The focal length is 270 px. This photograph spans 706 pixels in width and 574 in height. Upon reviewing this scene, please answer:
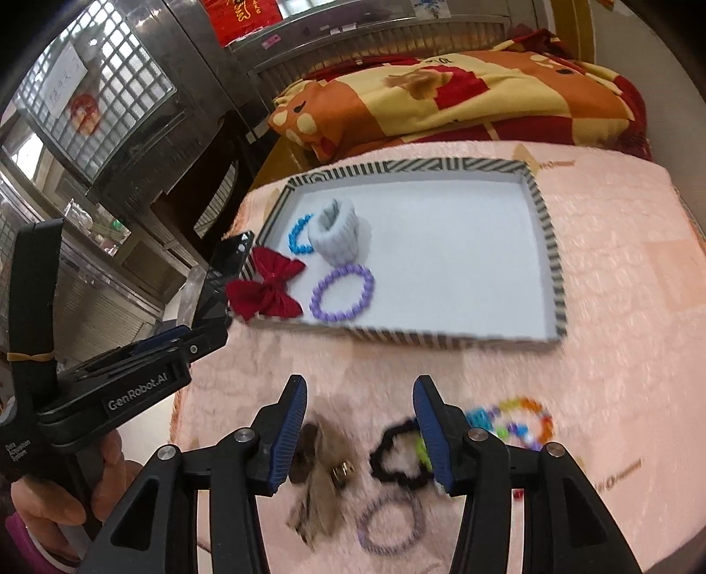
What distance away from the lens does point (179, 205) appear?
38.4 centimetres

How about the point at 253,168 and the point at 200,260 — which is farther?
the point at 253,168

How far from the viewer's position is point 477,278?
0.239m

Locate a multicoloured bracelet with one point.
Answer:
(525, 422)

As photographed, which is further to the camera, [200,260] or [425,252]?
[200,260]

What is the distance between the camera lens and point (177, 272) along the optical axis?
180.8cm

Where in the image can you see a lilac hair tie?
(391,528)

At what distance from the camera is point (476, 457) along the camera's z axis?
6.7cm

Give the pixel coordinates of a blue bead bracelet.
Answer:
[294, 235]

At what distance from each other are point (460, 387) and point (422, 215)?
0.639 feet

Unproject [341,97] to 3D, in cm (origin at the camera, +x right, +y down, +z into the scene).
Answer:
(-2.1, -31.3, 30.4)

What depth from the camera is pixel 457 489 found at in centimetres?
6.3

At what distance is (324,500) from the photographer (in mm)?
157

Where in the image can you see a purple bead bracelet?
(342, 294)

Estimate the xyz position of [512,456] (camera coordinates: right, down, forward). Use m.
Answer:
(0.050, 0.046, 0.067)

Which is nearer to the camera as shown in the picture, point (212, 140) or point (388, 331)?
point (388, 331)

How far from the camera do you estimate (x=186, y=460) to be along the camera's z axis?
0.211ft

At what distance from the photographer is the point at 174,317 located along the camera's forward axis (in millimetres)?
1711

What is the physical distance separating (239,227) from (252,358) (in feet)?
0.768

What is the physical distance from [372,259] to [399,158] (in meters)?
0.159

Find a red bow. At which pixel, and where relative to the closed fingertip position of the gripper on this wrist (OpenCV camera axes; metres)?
[265, 289], offset (-0.099, -0.061, 0.153)

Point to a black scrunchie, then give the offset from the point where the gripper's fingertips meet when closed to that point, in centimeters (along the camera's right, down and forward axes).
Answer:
(395, 455), offset (3.1, 7.8, 6.7)

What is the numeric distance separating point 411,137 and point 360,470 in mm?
413
